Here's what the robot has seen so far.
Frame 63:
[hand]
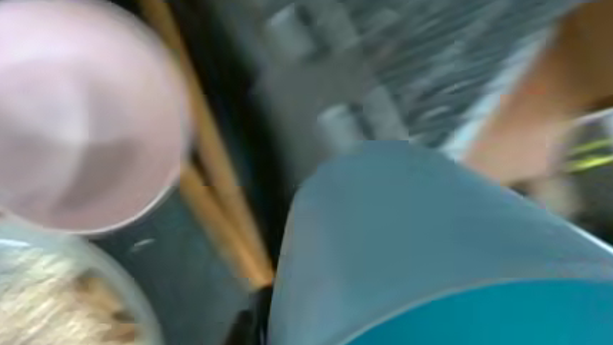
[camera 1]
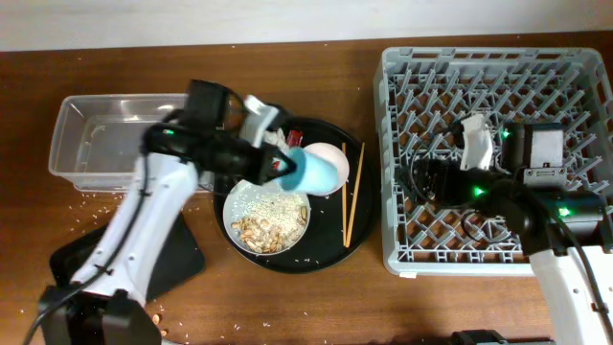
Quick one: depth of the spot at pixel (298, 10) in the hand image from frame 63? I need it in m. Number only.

0.296

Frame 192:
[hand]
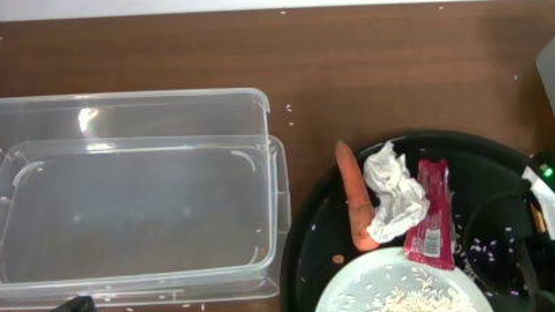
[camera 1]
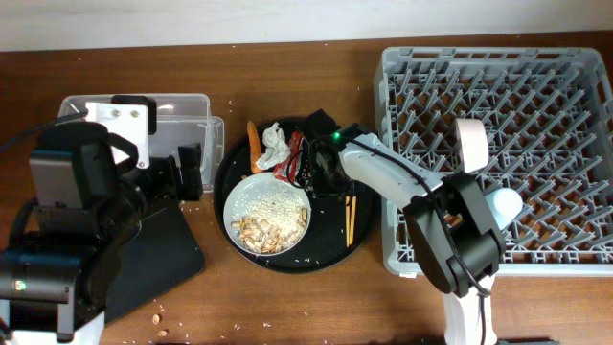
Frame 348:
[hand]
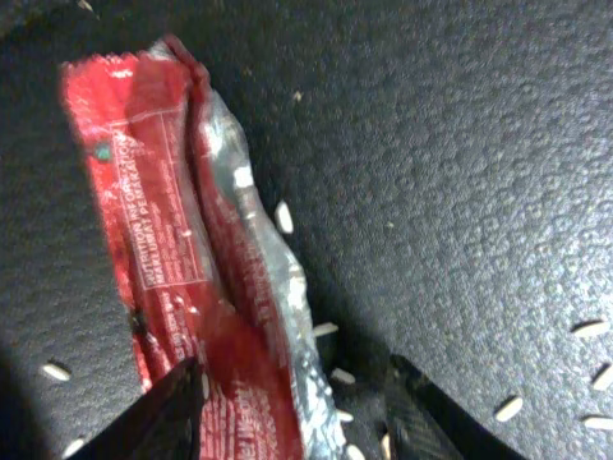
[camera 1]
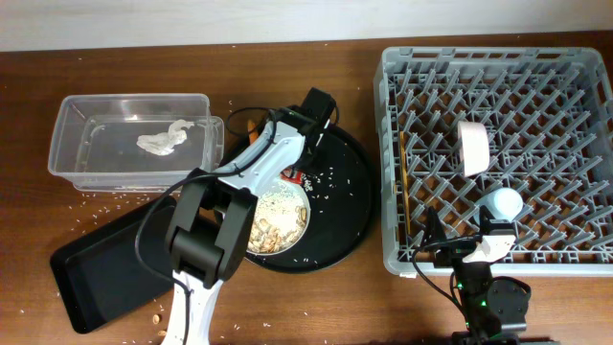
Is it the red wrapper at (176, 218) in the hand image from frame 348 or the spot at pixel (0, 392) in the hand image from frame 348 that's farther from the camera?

spot at pixel (0, 392) in the hand image from frame 348

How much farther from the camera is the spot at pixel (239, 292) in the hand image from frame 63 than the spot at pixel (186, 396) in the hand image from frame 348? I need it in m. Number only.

0.243

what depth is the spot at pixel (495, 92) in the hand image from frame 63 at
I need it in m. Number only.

0.544

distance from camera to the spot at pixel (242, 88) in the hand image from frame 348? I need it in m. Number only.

0.087

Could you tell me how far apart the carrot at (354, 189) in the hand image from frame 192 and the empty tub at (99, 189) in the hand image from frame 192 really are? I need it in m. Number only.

0.291

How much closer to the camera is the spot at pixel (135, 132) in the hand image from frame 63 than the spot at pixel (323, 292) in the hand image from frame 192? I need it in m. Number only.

0.161

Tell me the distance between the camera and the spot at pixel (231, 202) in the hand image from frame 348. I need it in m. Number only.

0.087

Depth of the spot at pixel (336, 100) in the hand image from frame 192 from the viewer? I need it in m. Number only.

0.575

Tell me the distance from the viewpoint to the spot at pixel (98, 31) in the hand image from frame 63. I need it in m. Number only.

0.246

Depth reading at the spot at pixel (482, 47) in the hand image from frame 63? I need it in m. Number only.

0.540

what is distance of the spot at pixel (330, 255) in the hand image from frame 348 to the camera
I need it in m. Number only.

0.095

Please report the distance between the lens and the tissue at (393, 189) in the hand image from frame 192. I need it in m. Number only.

0.479

